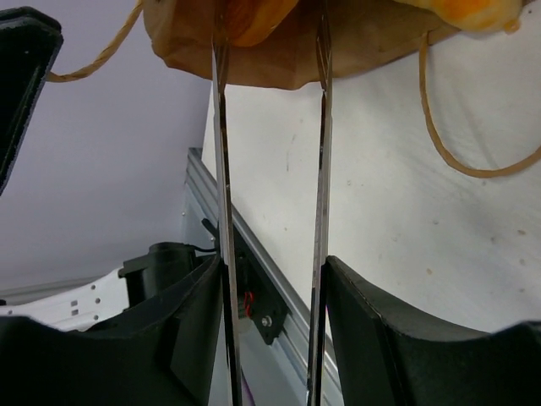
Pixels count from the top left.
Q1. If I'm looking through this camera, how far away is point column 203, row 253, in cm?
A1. 45.0 cm

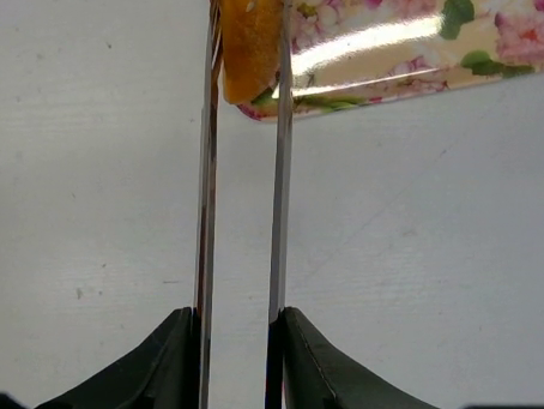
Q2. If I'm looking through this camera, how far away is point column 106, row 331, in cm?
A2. 30.5 cm

